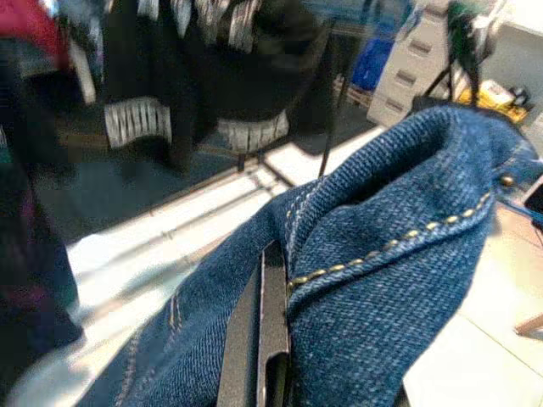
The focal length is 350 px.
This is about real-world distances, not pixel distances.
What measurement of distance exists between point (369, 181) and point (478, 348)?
1066 millimetres

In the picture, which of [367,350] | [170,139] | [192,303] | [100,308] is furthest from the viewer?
[100,308]

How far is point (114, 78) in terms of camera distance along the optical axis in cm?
54.5

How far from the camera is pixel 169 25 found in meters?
0.50

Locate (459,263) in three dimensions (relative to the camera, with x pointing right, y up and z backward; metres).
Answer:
(0.035, -0.011, -0.065)

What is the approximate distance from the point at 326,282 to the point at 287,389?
0.02 m

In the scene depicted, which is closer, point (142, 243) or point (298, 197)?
point (298, 197)

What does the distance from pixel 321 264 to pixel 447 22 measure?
122.3 centimetres

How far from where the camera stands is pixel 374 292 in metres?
0.07

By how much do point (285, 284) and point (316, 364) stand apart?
0.02 meters

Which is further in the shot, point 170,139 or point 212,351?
point 170,139

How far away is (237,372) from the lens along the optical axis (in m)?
0.07

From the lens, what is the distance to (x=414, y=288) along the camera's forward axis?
0.06 m

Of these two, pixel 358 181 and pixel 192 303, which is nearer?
pixel 358 181

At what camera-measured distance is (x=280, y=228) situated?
9.7cm

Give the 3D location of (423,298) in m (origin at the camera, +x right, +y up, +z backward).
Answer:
(0.028, -0.018, -0.064)

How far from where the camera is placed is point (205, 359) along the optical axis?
90 mm

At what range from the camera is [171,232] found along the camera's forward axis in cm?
109.1

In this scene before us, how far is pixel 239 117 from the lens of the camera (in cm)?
60.3

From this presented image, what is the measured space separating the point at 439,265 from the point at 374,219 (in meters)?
0.01

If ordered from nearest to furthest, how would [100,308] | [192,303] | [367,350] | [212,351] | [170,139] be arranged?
[367,350]
[212,351]
[192,303]
[170,139]
[100,308]

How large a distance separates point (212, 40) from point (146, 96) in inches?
6.39

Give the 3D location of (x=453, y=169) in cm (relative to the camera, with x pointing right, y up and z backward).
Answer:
(3.4, 0.6, -6.6)
